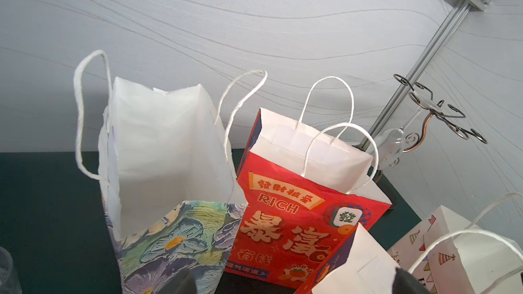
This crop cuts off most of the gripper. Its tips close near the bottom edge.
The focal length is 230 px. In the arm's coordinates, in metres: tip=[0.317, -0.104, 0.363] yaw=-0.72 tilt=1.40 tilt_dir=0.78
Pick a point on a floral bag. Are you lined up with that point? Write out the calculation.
Floral bag: at (166, 181)
Going straight down, the gripper lands: below the picture
Gap right in the picture ≈ -0.137 m
Gap up in the picture ≈ 0.247 m
Picture right, in the arm's axes = (cos(yaw), sin(yaw)) = (cos(-0.72), sin(-0.72)) = (0.752, -0.659)
Picture up, in the arm's axes = (-sin(yaw), cos(yaw)) = (0.659, 0.752)
Move = gap right * picture right + gap up * picture up = -0.137 * (0.752, -0.659) + 0.247 * (0.659, 0.752) = (0.060, 0.276) m
New position = tip + move = (0.317, -0.104) + (0.060, 0.276) = (0.377, 0.172) m
Distance to move = sqrt(0.060^2 + 0.276^2) = 0.282 m
Lined up (within 0.02 m)? 0.282 >= 0.02, so no
